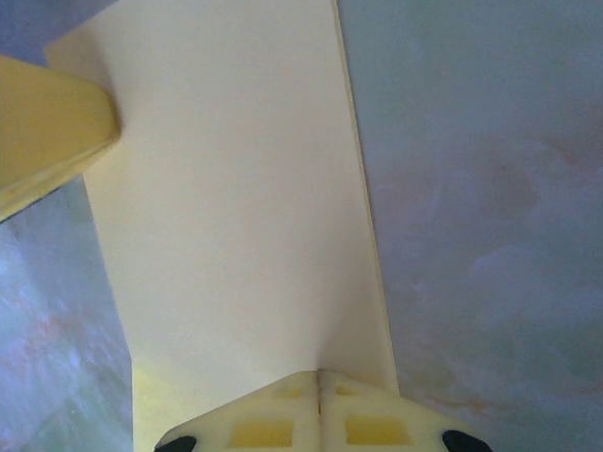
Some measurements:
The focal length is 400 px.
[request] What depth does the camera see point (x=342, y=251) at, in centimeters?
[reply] About 8.1 cm
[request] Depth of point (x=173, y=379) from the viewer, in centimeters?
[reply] About 13.1 cm
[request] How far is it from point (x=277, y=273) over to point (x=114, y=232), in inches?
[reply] About 2.6 in
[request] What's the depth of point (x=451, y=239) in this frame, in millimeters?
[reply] About 68 mm
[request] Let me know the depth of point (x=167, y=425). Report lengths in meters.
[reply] About 0.142 m
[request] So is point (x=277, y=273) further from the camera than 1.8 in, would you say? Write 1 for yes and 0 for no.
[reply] 1
